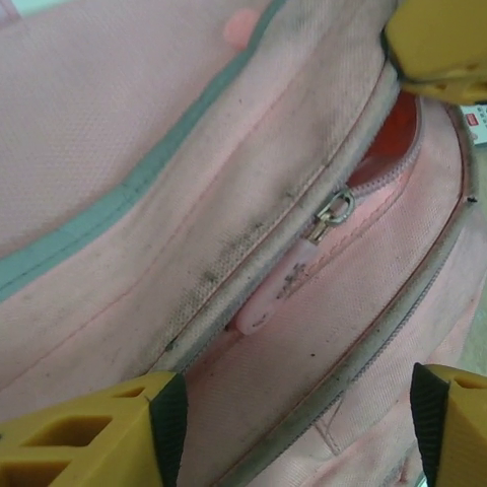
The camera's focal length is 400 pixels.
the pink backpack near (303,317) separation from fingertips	2.2 cm
